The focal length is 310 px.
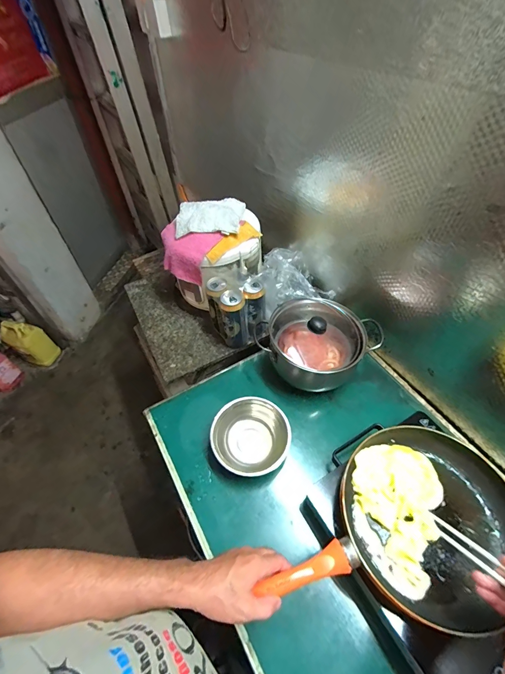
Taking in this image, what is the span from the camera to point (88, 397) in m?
1.685

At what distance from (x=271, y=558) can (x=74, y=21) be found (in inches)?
87.81

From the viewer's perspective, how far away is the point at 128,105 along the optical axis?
136.5cm

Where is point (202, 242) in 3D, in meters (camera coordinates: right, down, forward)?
(-0.128, -0.243, 0.790)

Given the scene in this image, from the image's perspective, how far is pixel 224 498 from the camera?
0.618m

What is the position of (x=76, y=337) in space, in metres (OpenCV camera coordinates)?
(-1.124, 0.005, 1.964)

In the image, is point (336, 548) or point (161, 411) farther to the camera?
point (161, 411)

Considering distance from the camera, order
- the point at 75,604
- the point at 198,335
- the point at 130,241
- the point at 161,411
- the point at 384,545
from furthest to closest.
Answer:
the point at 130,241, the point at 198,335, the point at 161,411, the point at 384,545, the point at 75,604

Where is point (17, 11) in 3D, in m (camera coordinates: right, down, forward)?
(-1.048, -1.449, 1.370)

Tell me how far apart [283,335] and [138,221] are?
210.5cm

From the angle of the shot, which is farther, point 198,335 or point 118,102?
point 118,102

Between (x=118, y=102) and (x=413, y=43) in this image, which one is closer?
(x=413, y=43)

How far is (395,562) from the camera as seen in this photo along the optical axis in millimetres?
486

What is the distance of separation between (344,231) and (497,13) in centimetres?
42.4

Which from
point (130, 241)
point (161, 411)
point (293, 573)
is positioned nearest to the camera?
point (293, 573)

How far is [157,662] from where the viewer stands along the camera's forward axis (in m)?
0.296

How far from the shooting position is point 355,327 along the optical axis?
0.722 meters

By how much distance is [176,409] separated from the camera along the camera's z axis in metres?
0.737

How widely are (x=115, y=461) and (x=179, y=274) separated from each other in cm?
110.2

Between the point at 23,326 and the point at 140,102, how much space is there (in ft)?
4.224

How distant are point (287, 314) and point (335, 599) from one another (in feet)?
1.880

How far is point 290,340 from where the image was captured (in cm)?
80.6

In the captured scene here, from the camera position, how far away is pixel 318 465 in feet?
2.145
